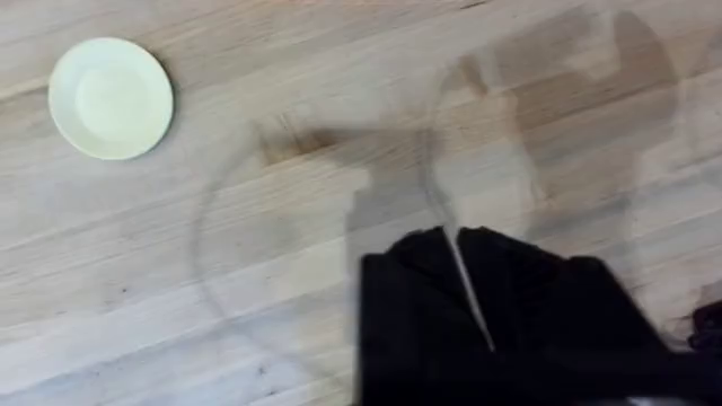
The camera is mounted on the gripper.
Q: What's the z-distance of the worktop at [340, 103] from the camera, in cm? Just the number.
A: 41.2
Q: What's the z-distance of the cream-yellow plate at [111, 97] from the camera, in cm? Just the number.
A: 39.9
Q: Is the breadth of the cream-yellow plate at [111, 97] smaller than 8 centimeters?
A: nope
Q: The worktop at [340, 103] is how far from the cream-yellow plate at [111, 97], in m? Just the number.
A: 0.222
